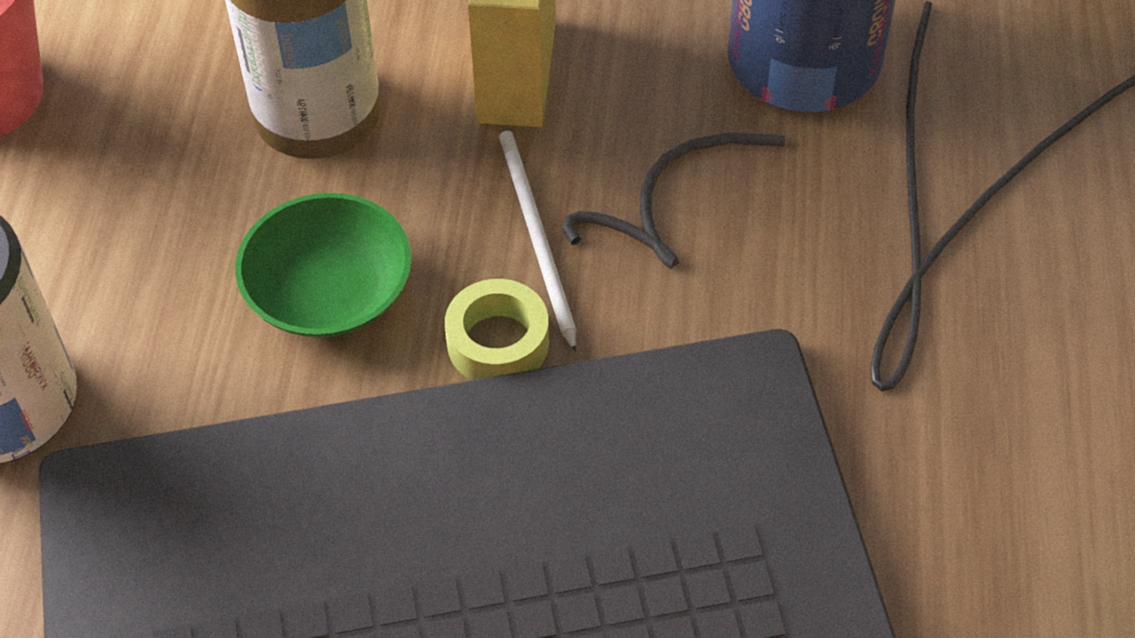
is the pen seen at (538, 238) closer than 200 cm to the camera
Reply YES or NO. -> YES
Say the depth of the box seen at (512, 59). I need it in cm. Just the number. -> 88.9
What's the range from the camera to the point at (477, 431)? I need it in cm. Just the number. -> 81.1
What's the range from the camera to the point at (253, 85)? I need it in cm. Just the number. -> 88.9
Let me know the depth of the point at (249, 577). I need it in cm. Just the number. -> 77.0
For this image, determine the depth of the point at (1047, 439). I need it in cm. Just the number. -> 82.1
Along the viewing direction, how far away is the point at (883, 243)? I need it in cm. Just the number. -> 88.6
